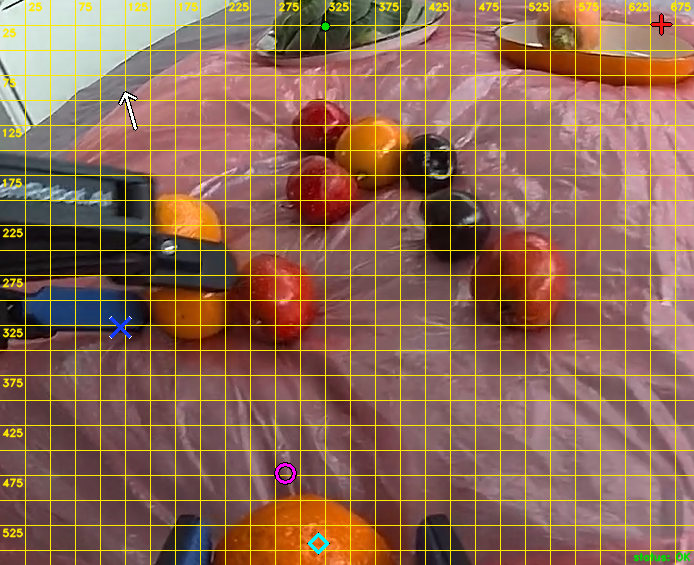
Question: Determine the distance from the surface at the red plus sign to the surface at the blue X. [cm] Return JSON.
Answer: {"result_cm": 50.2}

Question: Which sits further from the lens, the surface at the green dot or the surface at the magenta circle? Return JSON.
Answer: {"result": "surface at the green dot"}

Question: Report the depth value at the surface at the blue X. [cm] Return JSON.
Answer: {"result_cm": 19.8}

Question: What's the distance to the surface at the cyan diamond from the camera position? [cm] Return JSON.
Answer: {"result_cm": 9.7}

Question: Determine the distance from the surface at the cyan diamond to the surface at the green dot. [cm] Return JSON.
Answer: {"result_cm": 42.3}

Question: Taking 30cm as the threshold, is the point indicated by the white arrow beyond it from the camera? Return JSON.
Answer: {"result": true}

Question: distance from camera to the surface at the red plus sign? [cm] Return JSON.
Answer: {"result_cm": 37.6}

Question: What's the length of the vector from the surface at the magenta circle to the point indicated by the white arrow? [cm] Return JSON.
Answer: {"result_cm": 51.7}

